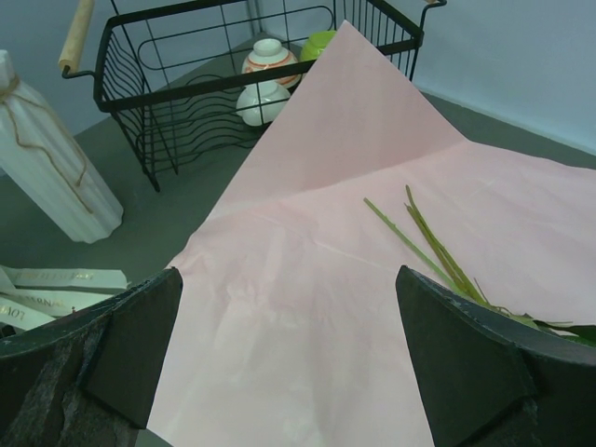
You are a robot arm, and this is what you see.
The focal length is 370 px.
Input: whats closer to the camera the point at (x=223, y=336) or the point at (x=60, y=380)
Output: The point at (x=60, y=380)
Input: How far from the camera would you say the point at (x=15, y=326) is?
Output: 420 millimetres
Input: Seen from the camera, which is farther off, the point at (x=494, y=245) or the point at (x=0, y=141)?
Output: The point at (x=494, y=245)
Input: Seen from the camera, which is farther off, the point at (x=48, y=108) or the point at (x=416, y=352)?
Output: The point at (x=48, y=108)
Input: Judging from the image, how far is the point at (x=223, y=336) from the point at (x=60, y=380)?
Output: 340 millimetres
Input: Give an estimate of the distance between the point at (x=15, y=326) and the point at (x=494, y=245).
Output: 577 millimetres
